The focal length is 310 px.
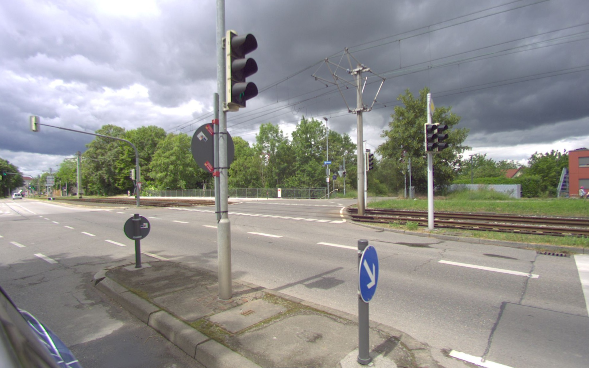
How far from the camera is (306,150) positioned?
3866 cm

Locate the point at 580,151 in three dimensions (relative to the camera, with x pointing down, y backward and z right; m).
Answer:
(-4.06, -41.09, 38.99)

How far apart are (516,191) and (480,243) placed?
25487 mm

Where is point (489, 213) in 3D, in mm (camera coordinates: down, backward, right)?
(1458, -14839, 9655)

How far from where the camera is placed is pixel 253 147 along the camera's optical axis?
38976 millimetres

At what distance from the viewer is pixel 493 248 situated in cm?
742

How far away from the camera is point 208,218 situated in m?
17.4

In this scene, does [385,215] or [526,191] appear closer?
[385,215]

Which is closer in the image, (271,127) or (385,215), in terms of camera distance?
(385,215)

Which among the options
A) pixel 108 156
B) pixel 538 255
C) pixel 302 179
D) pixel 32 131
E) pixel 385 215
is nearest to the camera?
pixel 538 255

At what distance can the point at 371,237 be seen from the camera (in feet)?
31.1

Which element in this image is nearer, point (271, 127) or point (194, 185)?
point (271, 127)

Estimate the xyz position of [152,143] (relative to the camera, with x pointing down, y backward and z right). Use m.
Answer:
(-9.59, -75.79, -34.00)

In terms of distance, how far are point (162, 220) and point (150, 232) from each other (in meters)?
5.74

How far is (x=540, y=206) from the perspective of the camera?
15.1 metres

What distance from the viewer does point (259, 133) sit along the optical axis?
40.2 m

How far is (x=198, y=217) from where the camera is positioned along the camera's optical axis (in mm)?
18165

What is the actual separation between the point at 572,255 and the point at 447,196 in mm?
20577

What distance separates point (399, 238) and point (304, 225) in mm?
4192

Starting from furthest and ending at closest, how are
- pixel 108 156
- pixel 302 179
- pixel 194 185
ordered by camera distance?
pixel 108 156, pixel 194 185, pixel 302 179

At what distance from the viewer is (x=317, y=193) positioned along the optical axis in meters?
36.2

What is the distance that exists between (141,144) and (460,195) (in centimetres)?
7184

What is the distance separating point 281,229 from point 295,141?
33.4 meters
